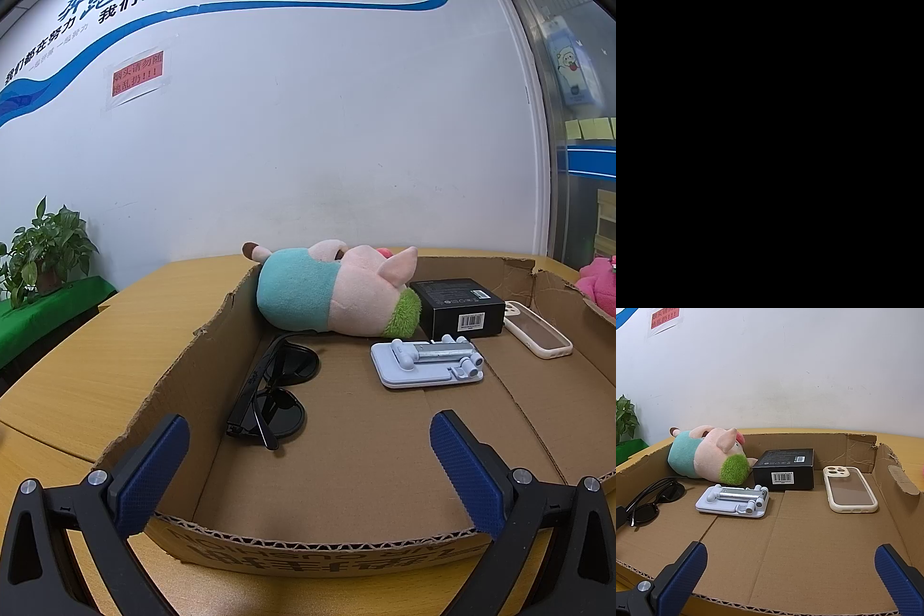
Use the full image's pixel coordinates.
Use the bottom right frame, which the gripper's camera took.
Give the 3D distance separating the cream phone case at 849,488 and the black box at 785,469. [inches]
4.4

Given 5 inches, is the black box at 785,469 nearer the camera than that? Write 1 for yes and 0 for no.
0

Next, the distance between pixel 704,590 and the white folding phone stand at 733,502. [inches]
5.6

